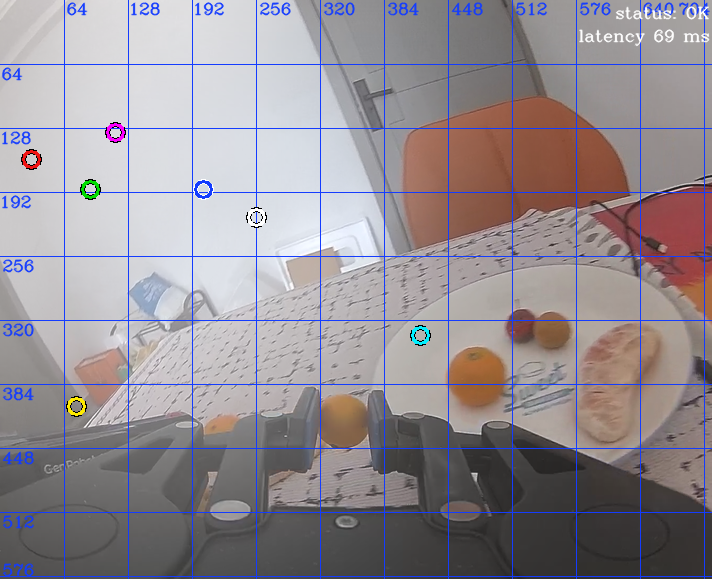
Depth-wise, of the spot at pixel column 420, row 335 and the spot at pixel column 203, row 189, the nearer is the spot at pixel column 420, row 335.
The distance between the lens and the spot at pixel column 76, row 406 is 2.2 meters.
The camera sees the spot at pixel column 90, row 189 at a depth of 1.8 meters.
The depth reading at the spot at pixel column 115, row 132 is 1.7 meters.
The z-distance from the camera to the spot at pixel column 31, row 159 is 1.7 meters.
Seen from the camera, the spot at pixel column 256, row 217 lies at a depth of 1.8 meters.
